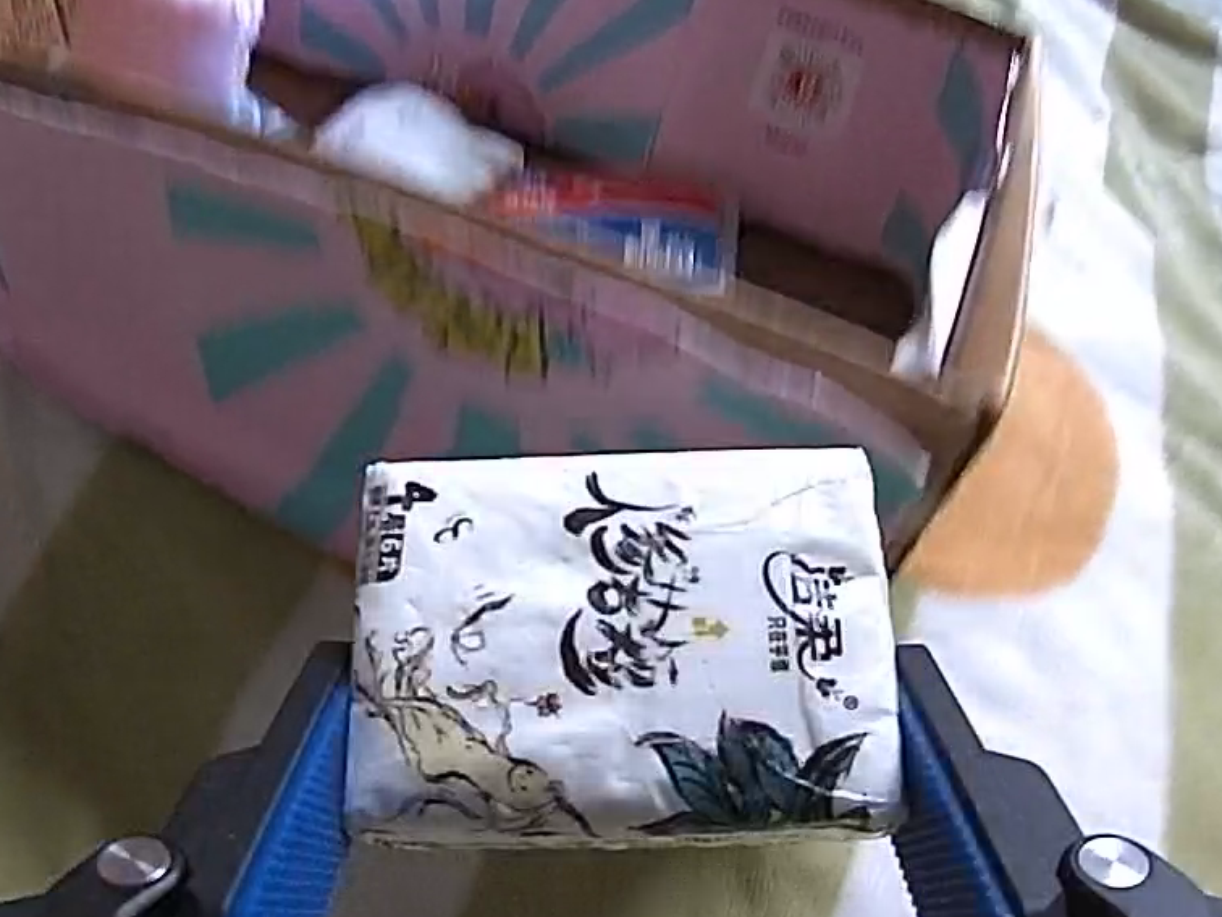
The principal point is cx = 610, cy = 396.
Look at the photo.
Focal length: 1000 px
Q: Determine the vector, in inches, from the camera's origin to the pink roll, with components along x right, y down, z forward.
A: -5.0, -4.6, 9.6
Q: Assuming the axes x right, y down, z forward, what is the location of the white tissue pack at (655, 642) in inches relative to the camera?
A: 0.2, 1.0, 4.1
